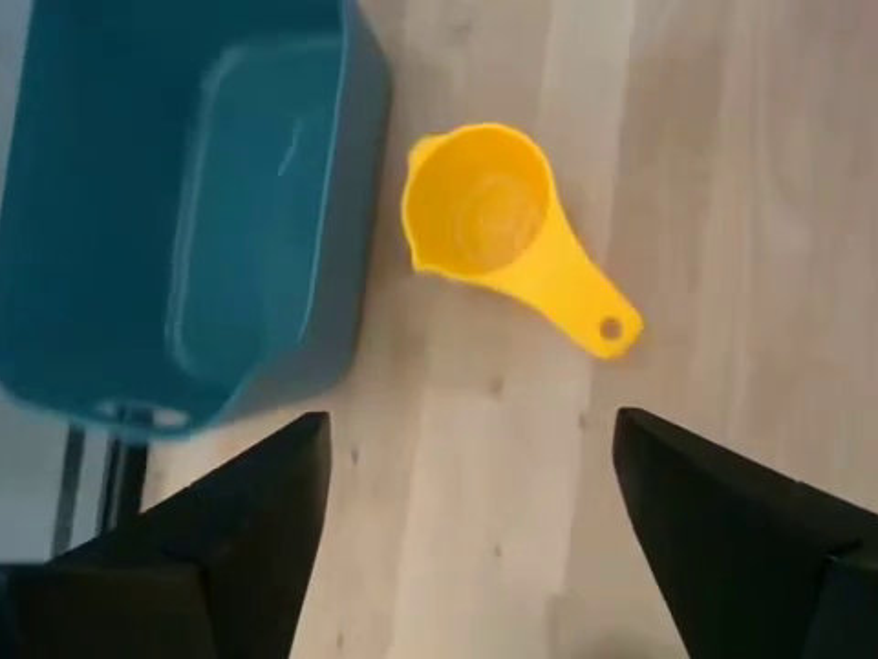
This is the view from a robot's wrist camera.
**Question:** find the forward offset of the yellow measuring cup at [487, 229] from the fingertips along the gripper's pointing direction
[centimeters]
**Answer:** 23.8 centimeters ahead.

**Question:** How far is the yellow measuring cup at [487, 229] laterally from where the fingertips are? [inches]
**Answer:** Should be 0.9 inches to the right.

